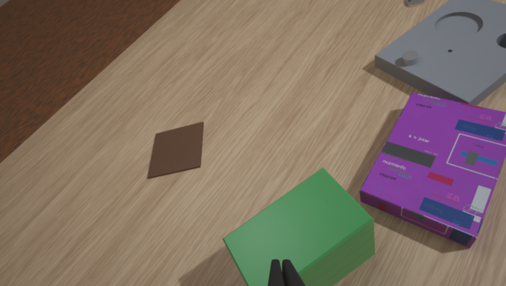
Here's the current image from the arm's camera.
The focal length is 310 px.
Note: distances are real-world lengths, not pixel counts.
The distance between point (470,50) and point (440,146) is 0.13 meters.
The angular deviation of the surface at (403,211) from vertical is 1°.
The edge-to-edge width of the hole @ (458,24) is 0.05 meters.
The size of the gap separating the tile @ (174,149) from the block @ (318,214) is 0.13 meters.
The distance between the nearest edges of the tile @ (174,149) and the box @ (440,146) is 0.18 meters.
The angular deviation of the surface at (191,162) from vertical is 90°.
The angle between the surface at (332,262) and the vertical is 0°.
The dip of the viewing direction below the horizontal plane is 49°.
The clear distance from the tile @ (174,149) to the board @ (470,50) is 0.22 meters.
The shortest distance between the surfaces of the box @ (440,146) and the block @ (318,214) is 0.02 meters.
